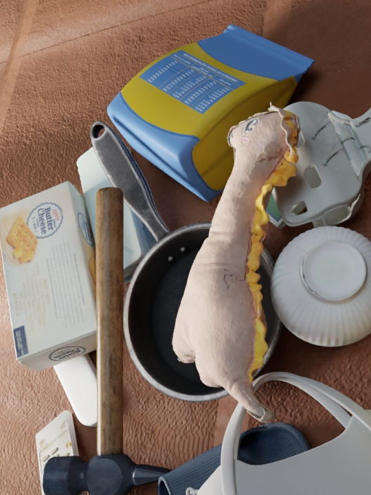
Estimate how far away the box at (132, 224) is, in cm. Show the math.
Edge pixels: (76, 161), (140, 262)
True size parallel to the image plane ≈ 15.0 cm
Size in the image = sqrt((140 - 76)^2 + (262 - 161)^2) = 120 px
Focal length ≈ 630 px
Depth = focal length * true size / size in the image = 630 * 15.0 / 120 = 78.8 cm
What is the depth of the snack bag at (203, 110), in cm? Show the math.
Edge pixels: (255, 33), (154, 165)
True size parallel to the image plane ≈ 19.9 cm
Size in the image = sqrt((255 - 154)^2 + (165 - 33)^2) = 166 px
Depth = focal length * true size / size in the image = 630 * 19.9 / 166 = 75.5 cm
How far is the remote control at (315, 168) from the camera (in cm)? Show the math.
Edge pixels: (315, 103), (315, 226)
True size parallel to the image plane ≈ 13.6 cm
Size in the image = 226 - 103 = 123 px
Depth = focal length * true size / size in the image = 630 * 13.6 / 123 = 69.7 cm
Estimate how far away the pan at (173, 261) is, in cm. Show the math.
Edge pixels: (111, 126), (157, 388)
True size parallel to the image plane ≈ 29.3 cm
Size in the image = sqrt((157 - 111)^2 + (388 - 126)^2) = 266 px
Depth = focal length * true size / size in the image = 630 * 29.3 / 266 = 69.4 cm
